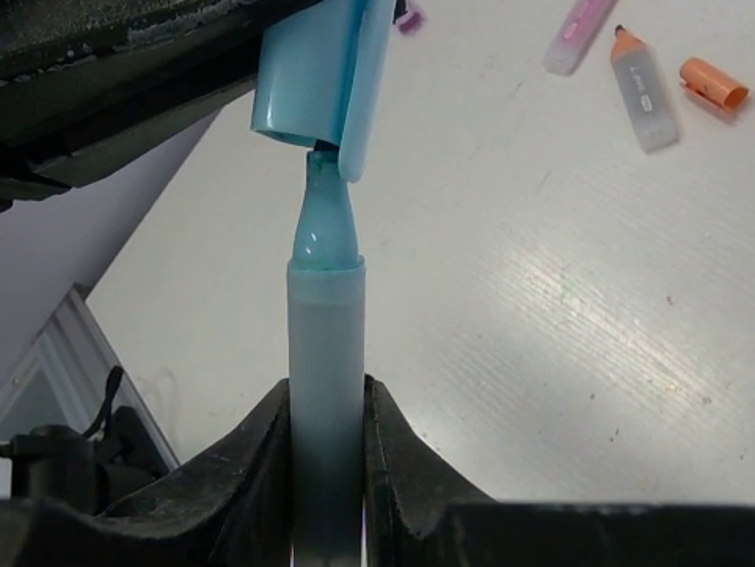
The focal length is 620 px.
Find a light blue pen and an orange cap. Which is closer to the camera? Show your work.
Light blue pen: pixel (325, 54), depth ≈ 9.7 cm
Orange cap: pixel (708, 82), depth ≈ 38.5 cm
Compare the depths: 9.7 < 38.5
Closer to the camera: light blue pen
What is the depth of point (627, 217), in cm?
40.8
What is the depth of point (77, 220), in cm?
69.3
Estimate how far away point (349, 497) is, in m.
0.079
